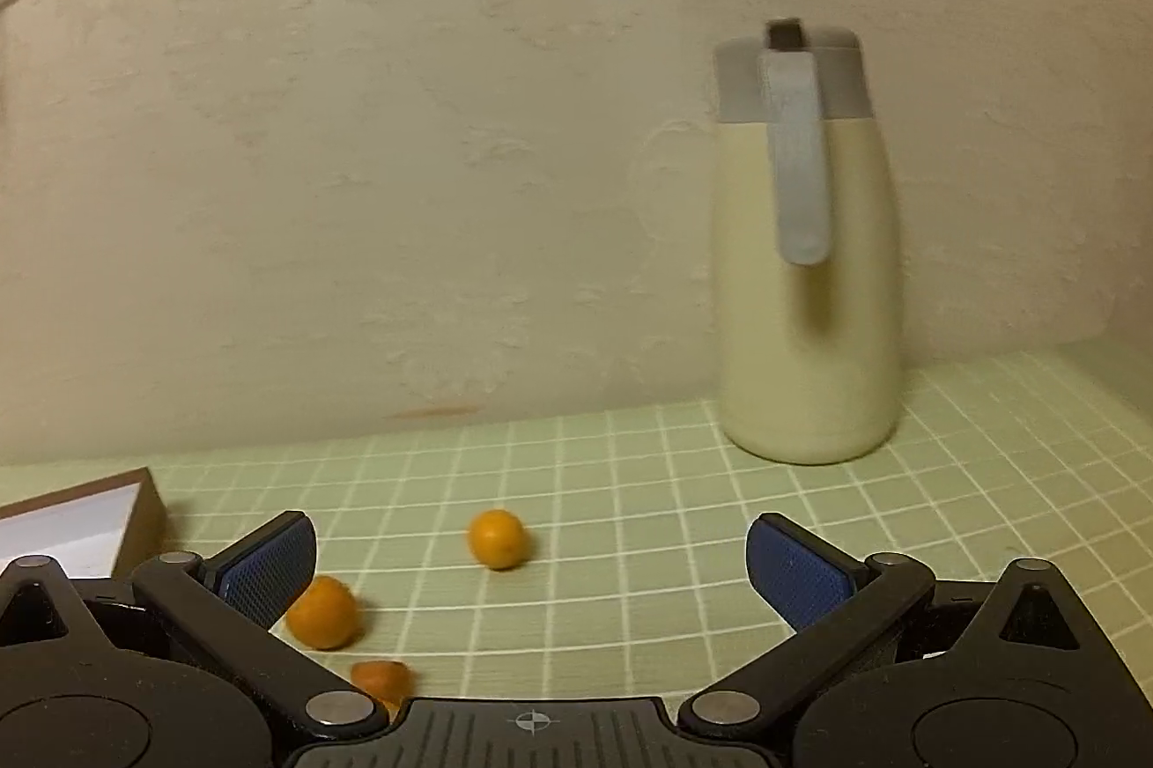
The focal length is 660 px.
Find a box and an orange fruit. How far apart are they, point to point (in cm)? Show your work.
Box: pixel (100, 528), depth ≈ 42.9 cm
Orange fruit: pixel (497, 535), depth ≈ 34.6 cm
Gap in the image plane ≈ 32.7 cm
Depth gap = 42.9 - 34.6 = 8.3 cm
Distance = √(gap in the image plane² + depth gap²) = √(32.7² + 8.3²) = 33.7 cm
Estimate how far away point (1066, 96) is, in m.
0.41
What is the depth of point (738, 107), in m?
0.35
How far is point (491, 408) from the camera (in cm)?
54.6
